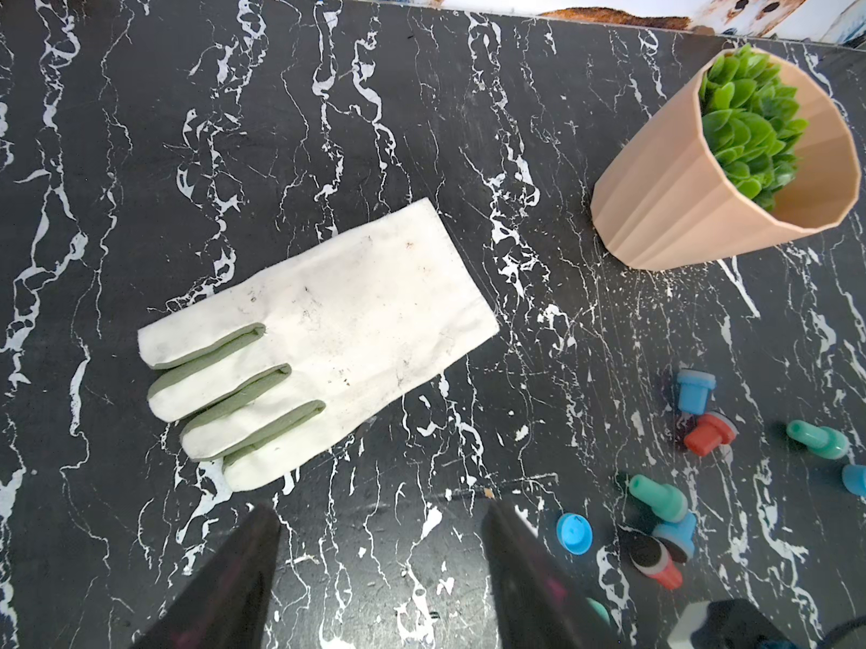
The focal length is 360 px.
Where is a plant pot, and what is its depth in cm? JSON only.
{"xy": [673, 217], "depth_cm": 27.4}
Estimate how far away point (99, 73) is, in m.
0.30
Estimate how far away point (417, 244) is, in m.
0.31
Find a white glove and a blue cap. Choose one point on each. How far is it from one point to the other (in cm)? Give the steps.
White glove: at (344, 325), depth ≈ 28.5 cm
Blue cap: at (571, 528), depth ≈ 28.7 cm
Offset in the image plane ≈ 23.4 cm
Depth offset = 28.7 - 28.5 = 0.2 cm
Straight-line distance = √(offset in the image plane² + depth offset²) = √(23.4² + 0.2²) = 23.4 cm
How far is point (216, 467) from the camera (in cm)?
25.6
